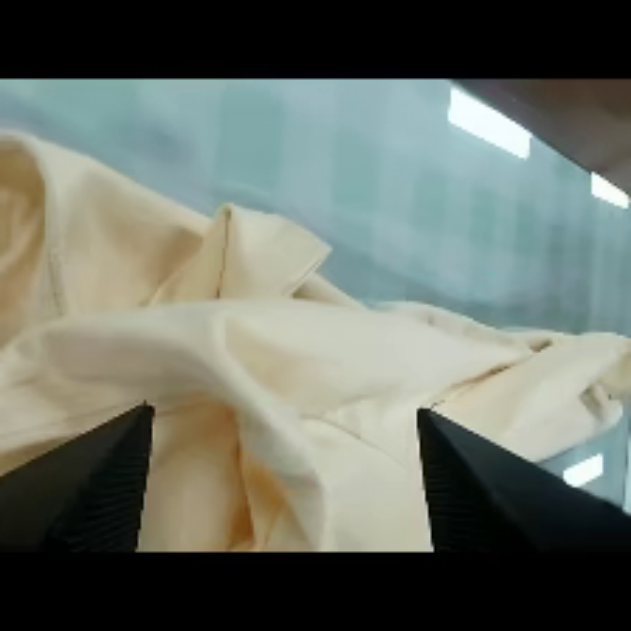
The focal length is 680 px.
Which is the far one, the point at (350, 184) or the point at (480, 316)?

point at (480, 316)

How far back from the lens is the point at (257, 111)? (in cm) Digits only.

28.5

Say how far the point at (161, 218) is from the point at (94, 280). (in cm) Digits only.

3.4

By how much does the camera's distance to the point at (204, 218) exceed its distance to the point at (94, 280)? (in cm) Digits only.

3.4

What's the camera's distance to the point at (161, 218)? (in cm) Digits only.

24.3

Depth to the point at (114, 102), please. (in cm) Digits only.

23.1

